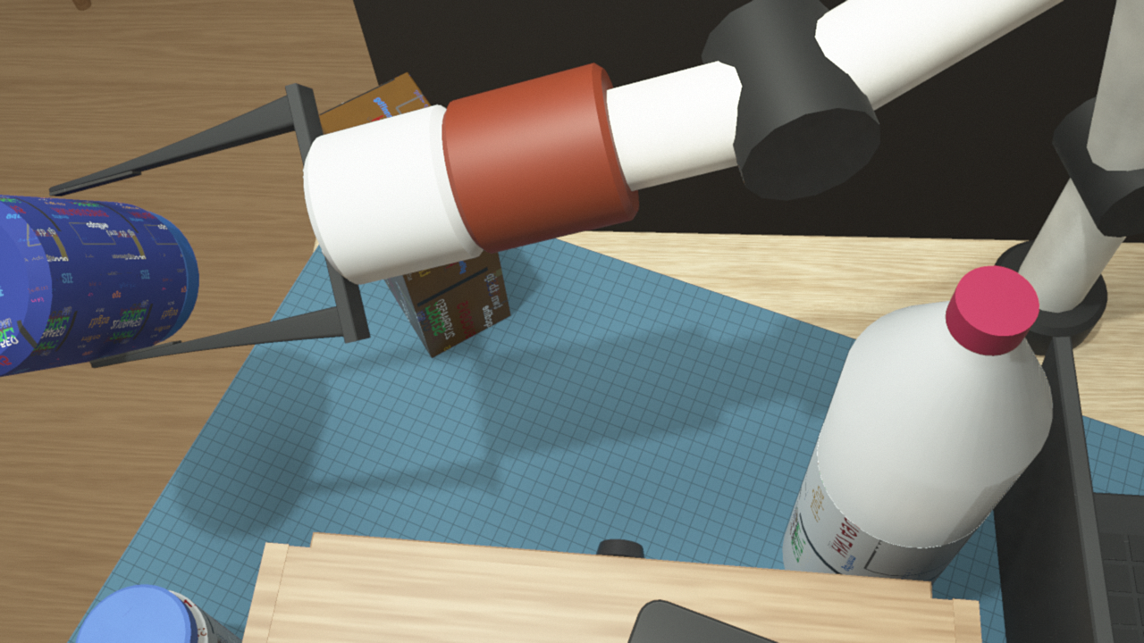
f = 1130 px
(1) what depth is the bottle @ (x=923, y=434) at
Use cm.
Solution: 45.3 cm
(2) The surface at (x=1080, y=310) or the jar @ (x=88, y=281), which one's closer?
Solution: the jar @ (x=88, y=281)
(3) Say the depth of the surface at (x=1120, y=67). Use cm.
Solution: 53.0 cm
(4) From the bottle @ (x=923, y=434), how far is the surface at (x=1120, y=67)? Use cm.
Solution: 21.7 cm
